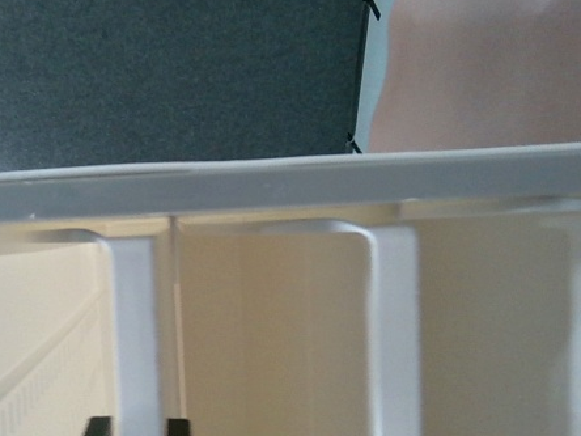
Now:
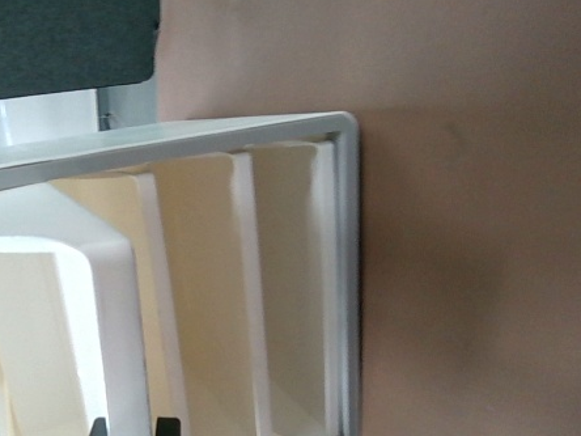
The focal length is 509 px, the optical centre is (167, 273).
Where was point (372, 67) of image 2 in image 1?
out of view
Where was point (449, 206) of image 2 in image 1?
out of view
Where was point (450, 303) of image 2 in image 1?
out of view
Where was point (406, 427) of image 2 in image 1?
out of view
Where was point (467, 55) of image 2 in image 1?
out of view
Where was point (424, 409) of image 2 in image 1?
out of view
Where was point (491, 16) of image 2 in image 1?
out of view
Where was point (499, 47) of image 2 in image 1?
out of view
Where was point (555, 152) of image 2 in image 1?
out of view
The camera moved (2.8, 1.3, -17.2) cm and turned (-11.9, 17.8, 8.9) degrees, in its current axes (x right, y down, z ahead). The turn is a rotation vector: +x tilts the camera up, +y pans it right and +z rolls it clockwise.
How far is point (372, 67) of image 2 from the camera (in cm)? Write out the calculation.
In image 1: out of view, so can't triangulate
Depth by eye ≈ 32.9 cm
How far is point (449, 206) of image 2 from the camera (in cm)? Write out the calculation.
In image 1: out of view, so can't triangulate
Depth by eye ≈ 29.4 cm
